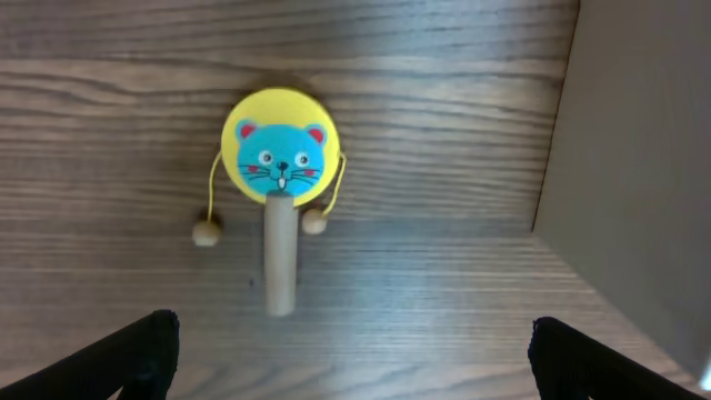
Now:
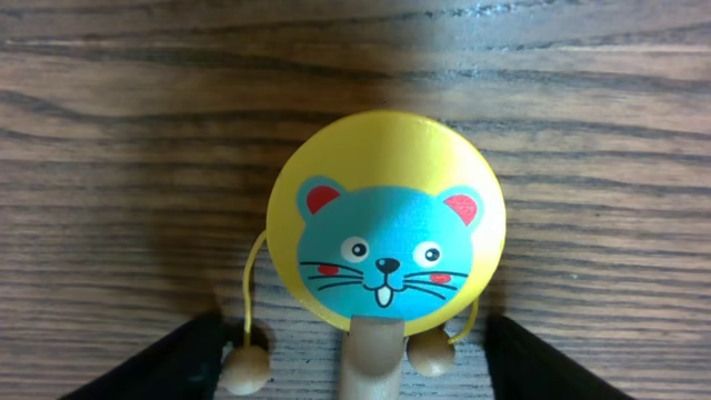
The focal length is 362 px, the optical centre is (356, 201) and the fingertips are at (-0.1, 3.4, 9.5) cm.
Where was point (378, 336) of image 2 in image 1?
[280, 204]
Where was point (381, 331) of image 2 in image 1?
[282, 202]
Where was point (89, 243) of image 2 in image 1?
[126, 162]
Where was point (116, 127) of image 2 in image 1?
[144, 97]
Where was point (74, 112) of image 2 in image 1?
[123, 90]
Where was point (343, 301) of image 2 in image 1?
[261, 187]
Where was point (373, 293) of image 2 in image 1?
[276, 182]
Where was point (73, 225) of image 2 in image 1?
[118, 151]
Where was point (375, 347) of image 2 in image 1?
[279, 210]
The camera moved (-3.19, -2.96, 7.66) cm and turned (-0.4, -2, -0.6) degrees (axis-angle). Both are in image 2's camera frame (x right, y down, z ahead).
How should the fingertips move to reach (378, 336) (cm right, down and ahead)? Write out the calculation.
In image 1: (280, 204)
Lens distortion: small
Corrected for the turn = (280, 204) rotated by (0.4, 2, 0.6) degrees = (293, 201)
Disparity in y = 201 - 336 = -135 px
Pixels from centre = 201 - 201 = 0 px
Depth = (focal length × move down - pixels from centre × move ahead) / disparity = (362 × (-2.96) - 0 × 7.66) / (-135) = (-1071.52 - 0) / (-135) = -1071.52 / (-135) = 7.9 cm
Right of the camera = (x - centre x) × depth / focal length = (378 - 356) × 7.9 / 362 = 0.5 cm
Down from the camera = (y - centre y) × depth / focal length = (336 - 201) × 7.9 / 362 = 2.9 cm
Offset = (right, down, depth) - fingertips = (0.5, 2.9, 7.9) - (-0.1, 3.4, 9.5) = (0.6, -0.5, -1.6) cm
Would the fingertips close on that exact spot? maybe
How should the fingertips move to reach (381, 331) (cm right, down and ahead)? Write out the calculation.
In image 1: (282, 202)
Lens distortion: small
Corrected for the turn = (282, 202) rotated by (0.4, 2, 0.6) degrees = (295, 199)
Disparity in y = 199 - 331 = -132 px
Pixels from centre = 199 - 201 = -2 px
Depth = (focal length × move down - pixels from centre × move ahead) / disparity = (362 × (-2.96) - (-2) × 7.66) / (-132) = (-1071.52 - (-15.32)) / (-132) = -1056.2 / (-132) = 8.0 cm
Right of the camera = (x - centre x) × depth / focal length = (381 - 356) × 8.0 / 362 = 0.6 cm
Down from the camera = (y - centre y) × depth / focal length = (331 - 201) × 8.0 / 362 = 2.9 cm
Offset = (right, down, depth) - fingertips = (0.6, 2.9, 8.0) - (-0.1, 3.4, 9.5) = (0.7, -0.5, -1.5) cm
Would the fingertips close on that exact spot? maybe
